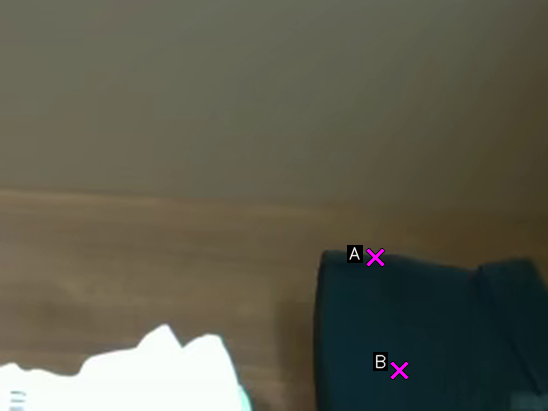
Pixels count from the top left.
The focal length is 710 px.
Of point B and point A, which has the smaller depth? Point B
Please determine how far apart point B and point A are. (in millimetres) About 104 millimeters
